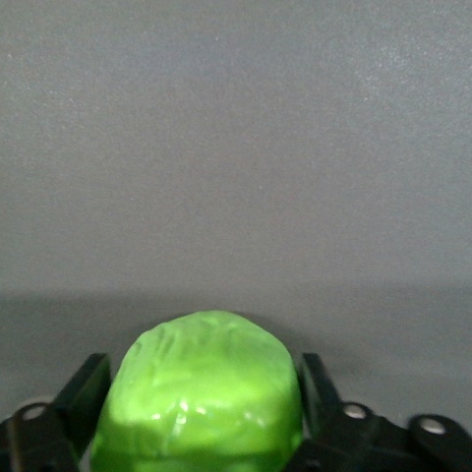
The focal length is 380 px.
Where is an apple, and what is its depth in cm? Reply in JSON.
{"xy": [199, 392], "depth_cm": 11.2}
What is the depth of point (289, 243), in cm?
16.5
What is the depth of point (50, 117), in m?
0.163
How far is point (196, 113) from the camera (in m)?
0.161
